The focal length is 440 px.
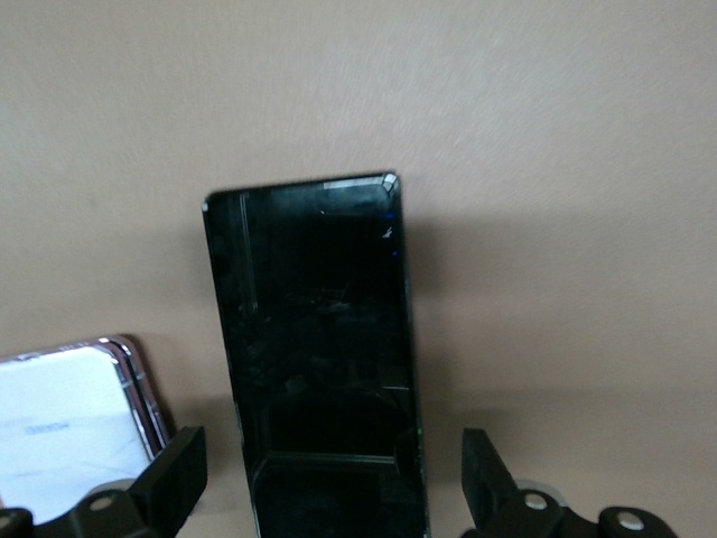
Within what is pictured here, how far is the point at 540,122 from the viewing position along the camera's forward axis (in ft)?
0.48

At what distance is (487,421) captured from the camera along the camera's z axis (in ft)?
0.56

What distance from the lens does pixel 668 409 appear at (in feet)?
0.53

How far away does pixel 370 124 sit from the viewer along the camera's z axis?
15.0cm

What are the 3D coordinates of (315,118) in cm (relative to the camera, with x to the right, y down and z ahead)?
(-1.6, -5.4, 15.1)

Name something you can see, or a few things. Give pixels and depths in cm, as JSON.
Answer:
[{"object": "long black slab phone", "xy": [319, 358], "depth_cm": 15.5}]

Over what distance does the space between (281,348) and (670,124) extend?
15.1 centimetres

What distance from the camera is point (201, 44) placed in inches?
5.85

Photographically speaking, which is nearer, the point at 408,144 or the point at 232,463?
the point at 408,144

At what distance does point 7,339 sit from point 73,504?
0.07 meters

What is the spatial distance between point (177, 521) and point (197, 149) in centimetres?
12.2

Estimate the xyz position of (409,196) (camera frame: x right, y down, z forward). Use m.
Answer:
(0.017, -0.027, 0.154)

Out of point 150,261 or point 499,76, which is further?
point 150,261

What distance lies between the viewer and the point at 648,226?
149mm

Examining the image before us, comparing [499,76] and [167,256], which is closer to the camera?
[499,76]

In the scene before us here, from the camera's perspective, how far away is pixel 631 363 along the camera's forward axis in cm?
16.0

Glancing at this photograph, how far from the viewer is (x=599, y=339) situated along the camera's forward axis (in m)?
0.16

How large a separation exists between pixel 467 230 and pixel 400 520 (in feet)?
0.38
